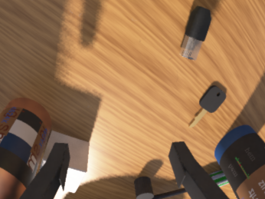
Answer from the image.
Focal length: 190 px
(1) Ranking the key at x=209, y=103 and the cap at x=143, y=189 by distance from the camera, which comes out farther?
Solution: cap
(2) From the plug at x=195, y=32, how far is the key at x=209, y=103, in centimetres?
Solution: 7.0
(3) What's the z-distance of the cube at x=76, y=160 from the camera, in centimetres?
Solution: 14.6
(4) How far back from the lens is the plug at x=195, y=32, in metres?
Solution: 0.120
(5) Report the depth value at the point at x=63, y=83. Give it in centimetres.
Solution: 13.9
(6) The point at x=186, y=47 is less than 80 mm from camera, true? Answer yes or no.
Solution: no
